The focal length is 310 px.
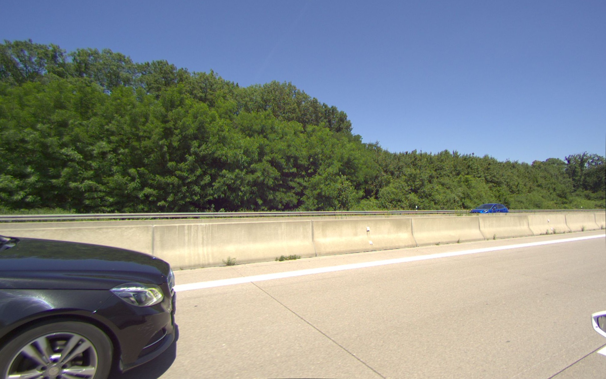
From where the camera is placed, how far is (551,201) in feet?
218

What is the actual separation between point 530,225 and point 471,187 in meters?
41.7

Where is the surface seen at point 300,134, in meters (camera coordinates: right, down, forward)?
(-0.67, -7.05, 39.56)

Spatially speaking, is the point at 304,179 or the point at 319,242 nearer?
the point at 319,242

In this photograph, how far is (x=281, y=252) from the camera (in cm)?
699

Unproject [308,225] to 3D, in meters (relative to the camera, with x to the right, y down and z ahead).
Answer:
(0.07, 0.80, 7.57)

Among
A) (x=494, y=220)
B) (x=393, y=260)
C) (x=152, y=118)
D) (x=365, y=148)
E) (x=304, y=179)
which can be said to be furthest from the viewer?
(x=365, y=148)

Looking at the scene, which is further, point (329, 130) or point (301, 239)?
point (329, 130)

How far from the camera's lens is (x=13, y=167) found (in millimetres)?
21743

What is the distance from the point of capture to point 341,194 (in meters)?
37.4

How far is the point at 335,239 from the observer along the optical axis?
790 cm

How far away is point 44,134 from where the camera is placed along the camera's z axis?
875 inches

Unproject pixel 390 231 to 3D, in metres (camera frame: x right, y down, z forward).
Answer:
(2.46, 1.10, 8.95)

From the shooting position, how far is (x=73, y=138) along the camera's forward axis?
23207 mm

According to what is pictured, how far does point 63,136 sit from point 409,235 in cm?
2476

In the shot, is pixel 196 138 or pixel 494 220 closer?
pixel 494 220

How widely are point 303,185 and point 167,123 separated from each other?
20100mm

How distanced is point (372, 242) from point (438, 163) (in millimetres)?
48709

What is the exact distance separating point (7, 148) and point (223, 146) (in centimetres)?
1707

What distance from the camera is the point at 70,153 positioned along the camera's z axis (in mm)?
23607

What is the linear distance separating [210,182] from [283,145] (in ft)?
28.1

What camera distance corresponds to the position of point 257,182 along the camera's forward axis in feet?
106

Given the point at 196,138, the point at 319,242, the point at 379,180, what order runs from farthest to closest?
the point at 379,180 → the point at 196,138 → the point at 319,242
